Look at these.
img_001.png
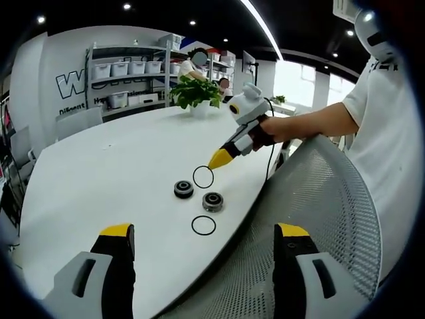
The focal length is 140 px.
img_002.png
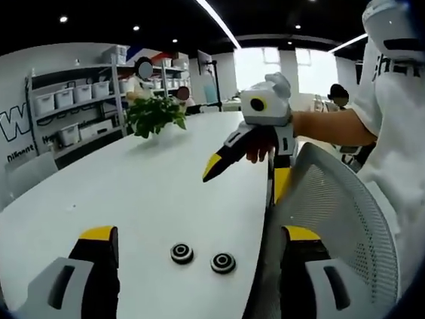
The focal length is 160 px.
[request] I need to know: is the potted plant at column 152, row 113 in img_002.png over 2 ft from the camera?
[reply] Yes
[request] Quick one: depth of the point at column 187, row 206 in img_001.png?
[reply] 0.9 ft or so.
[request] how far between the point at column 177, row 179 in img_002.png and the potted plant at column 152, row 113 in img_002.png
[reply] I get 1.6 ft.
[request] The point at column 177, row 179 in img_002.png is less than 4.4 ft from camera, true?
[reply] Yes
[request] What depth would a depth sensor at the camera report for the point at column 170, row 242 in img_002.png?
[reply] Its depth is about 1.0 ft.
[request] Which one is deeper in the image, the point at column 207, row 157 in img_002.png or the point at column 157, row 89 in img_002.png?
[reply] Looks like the point at column 157, row 89 in img_002.png.
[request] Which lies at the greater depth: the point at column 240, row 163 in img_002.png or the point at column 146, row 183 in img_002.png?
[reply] The point at column 240, row 163 in img_002.png is the more distant one.
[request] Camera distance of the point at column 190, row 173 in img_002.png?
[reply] Depth: 1.9 ft.
